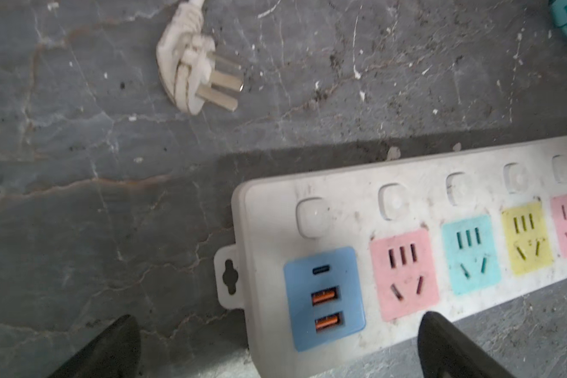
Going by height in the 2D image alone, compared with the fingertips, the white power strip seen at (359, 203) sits higher.
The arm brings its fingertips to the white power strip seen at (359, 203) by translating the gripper 37 mm to the right, 16 mm up and 50 mm forward.
